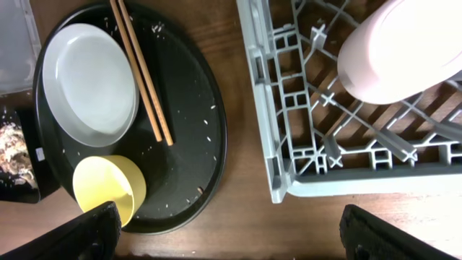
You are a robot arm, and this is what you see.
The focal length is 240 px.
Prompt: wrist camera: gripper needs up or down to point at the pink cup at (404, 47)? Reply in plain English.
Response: Up.

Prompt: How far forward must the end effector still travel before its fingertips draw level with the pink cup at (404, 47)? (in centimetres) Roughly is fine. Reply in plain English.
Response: 8 centimetres along the approach axis.

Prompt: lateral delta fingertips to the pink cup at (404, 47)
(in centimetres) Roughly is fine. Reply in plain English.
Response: It's 11 centimetres to the right.

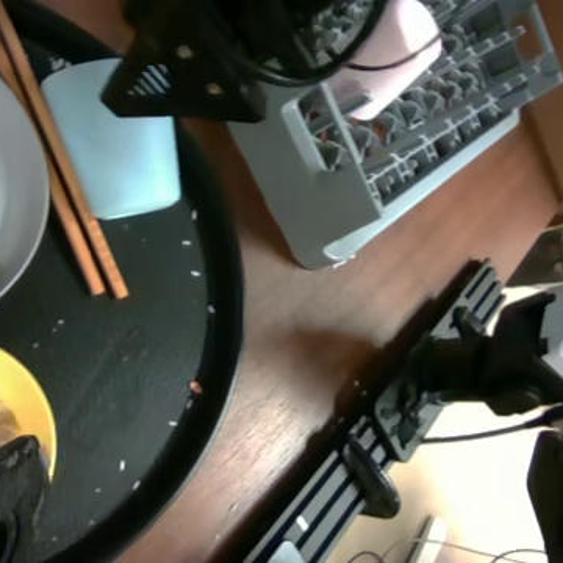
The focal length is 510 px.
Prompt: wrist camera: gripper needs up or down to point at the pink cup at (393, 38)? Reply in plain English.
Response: Up.

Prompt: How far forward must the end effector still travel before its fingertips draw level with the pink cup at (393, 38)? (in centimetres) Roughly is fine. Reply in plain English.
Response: 37 centimetres along the approach axis.

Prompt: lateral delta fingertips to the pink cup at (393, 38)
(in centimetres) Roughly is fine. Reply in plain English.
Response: It's 8 centimetres to the right.

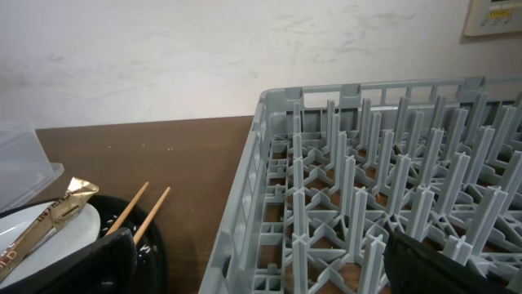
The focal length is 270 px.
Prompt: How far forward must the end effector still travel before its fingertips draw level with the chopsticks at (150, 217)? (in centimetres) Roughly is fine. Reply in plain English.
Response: 20 centimetres along the approach axis.

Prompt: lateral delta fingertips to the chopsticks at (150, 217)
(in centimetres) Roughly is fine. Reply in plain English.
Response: It's 14 centimetres to the left.

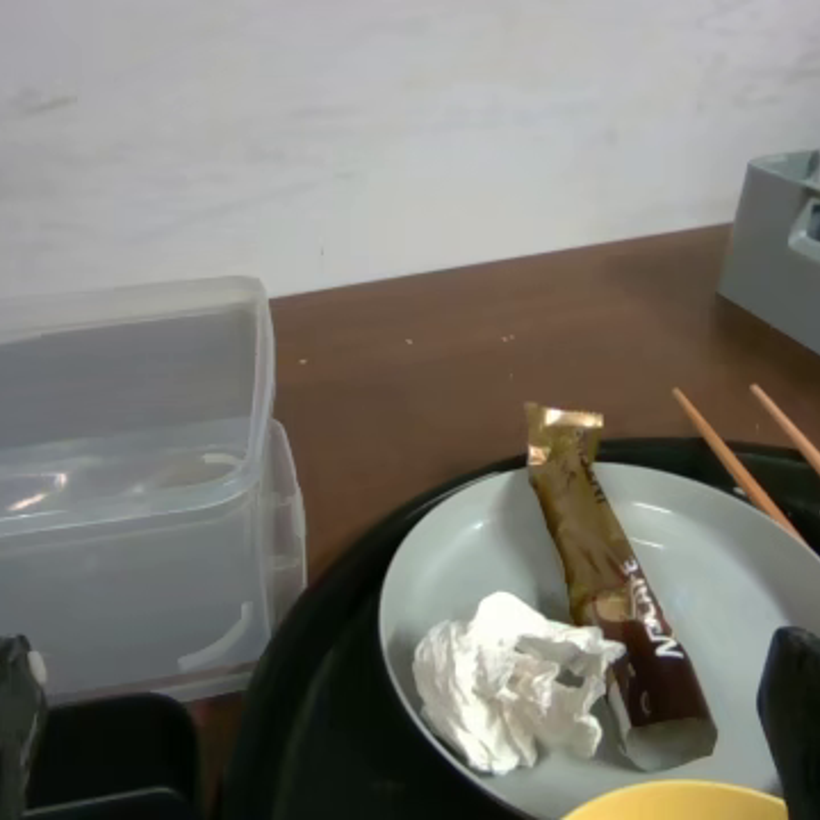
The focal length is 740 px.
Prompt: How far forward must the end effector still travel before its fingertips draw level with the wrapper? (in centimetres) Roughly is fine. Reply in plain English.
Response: 17 centimetres along the approach axis.

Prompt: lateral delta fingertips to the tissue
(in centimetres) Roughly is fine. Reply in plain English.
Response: It's 4 centimetres to the right.

